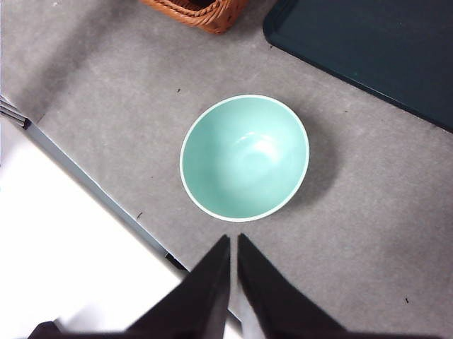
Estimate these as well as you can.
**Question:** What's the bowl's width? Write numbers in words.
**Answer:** twelve centimetres

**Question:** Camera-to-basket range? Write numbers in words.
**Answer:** thirty-four centimetres

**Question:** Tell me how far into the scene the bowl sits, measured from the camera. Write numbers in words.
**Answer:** thirty-four centimetres

